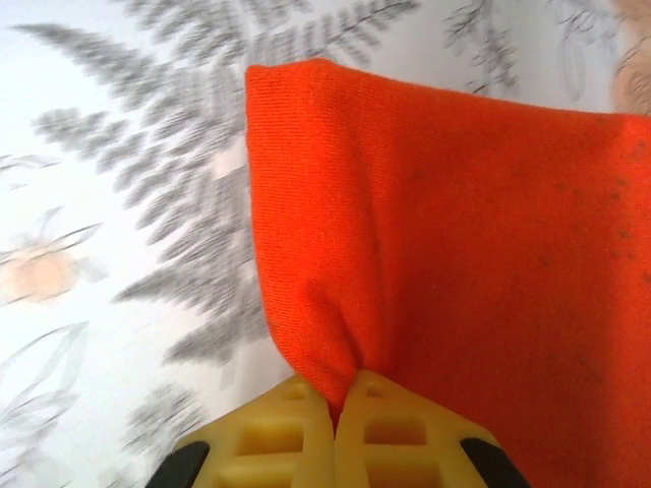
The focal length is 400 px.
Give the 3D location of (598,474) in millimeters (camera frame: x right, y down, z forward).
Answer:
(80, 68, 117)

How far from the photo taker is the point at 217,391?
10.1cm

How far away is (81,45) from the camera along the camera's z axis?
0.313 ft

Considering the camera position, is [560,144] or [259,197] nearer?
[259,197]

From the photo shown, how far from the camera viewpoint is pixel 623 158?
0.393ft

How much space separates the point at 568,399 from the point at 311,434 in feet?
0.295

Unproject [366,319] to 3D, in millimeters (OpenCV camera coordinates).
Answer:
(9, 17, 91)

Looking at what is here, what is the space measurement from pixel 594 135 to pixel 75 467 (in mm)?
166

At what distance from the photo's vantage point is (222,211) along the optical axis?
0.102m

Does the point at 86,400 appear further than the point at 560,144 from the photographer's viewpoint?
No

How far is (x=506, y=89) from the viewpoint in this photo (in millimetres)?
122

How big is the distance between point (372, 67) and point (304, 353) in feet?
0.265

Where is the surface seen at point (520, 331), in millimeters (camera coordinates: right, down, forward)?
(55, 25, 112)

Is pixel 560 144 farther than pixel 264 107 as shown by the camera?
Yes

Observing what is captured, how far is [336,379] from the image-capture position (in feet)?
0.271

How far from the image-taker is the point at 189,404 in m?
0.100

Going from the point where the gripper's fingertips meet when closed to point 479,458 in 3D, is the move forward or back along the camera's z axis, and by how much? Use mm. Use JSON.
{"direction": "back", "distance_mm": 35}

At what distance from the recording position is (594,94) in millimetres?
130

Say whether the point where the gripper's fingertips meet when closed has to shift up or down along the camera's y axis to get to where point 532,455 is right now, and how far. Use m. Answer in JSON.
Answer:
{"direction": "down", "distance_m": 0.026}

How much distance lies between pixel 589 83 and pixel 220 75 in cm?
11.8

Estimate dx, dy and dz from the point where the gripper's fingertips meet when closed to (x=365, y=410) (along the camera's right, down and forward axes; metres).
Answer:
(0.006, -0.005, -0.021)

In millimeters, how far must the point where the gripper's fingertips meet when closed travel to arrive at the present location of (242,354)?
26

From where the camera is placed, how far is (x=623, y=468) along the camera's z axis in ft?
0.387

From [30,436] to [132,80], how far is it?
8.8 cm
